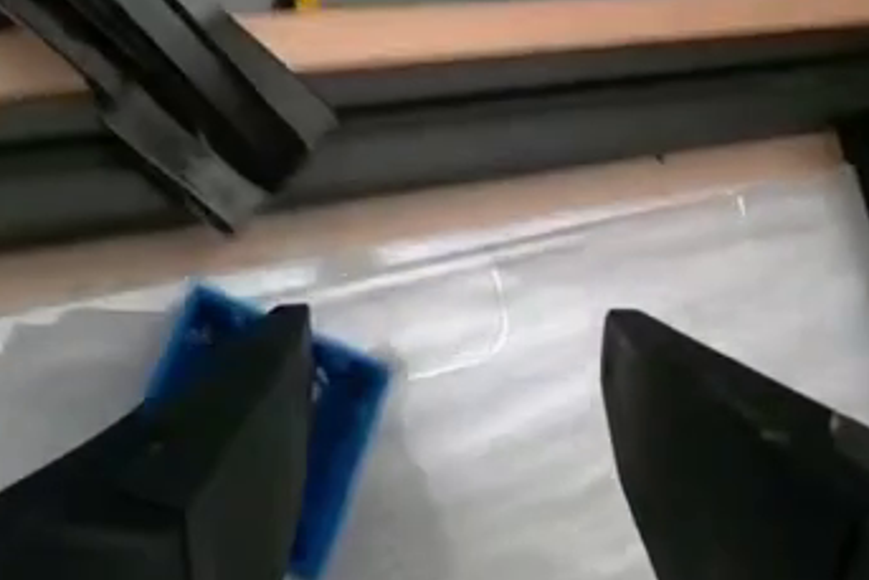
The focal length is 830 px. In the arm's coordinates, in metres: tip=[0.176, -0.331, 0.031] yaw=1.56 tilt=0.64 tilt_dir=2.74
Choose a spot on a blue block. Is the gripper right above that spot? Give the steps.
Blue block: at (343, 426)
Where the gripper would land: (387, 360)
Offset right in the image ≈ -0.013 m
Offset up in the image ≈ -0.010 m
Image right, in the arm's axes = (cos(yaw), sin(yaw)) = (cos(1.56), sin(1.56)) = (0.011, 1.000)
Image up, in the arm's axes = (-sin(yaw), cos(yaw)) = (-1.000, 0.011)
Move = offset right * image right + offset up * image up = -0.013 * (0.011, 1.000) + (-0.010) * (-1.000, 0.011) = (0.010, -0.013) m
Target = tip + move = (0.176, -0.331) + (0.010, -0.013) = (0.186, -0.344) m
Distance to move = sqrt(0.010^2 + (-0.013)^2) = 0.016 m
Lined up (within 0.02 m)? 0.016 < 0.02, so yes
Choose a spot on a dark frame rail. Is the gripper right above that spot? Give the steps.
Dark frame rail: at (335, 165)
Where the gripper would land: (387, 360)
Offset right in the image ≈ -0.013 m
Offset up in the image ≈ 0.031 m
Image right, in the arm's axes = (cos(yaw), sin(yaw)) = (cos(1.56), sin(1.56)) = (0.011, 1.000)
Image up, in the arm's axes = (-sin(yaw), cos(yaw)) = (-1.000, 0.011)
Move = offset right * image right + offset up * image up = -0.013 * (0.011, 1.000) + 0.031 * (-1.000, 0.011) = (-0.031, -0.013) m
Target = tip + move = (0.176, -0.331) + (-0.031, -0.013) = (0.145, -0.344) m
Distance to move = sqrt((-0.031)^2 + (-0.013)^2) = 0.034 m
Lined up (within 0.02 m)? 0.034 >= 0.02, so no
